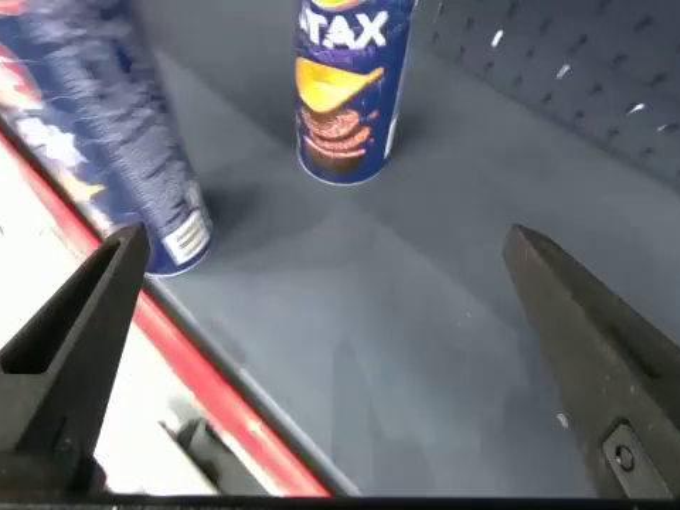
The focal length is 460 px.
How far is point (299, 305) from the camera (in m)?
0.284
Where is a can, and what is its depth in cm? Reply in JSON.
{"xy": [354, 30], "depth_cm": 21.3}
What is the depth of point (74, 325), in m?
0.088
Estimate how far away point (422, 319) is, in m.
0.275
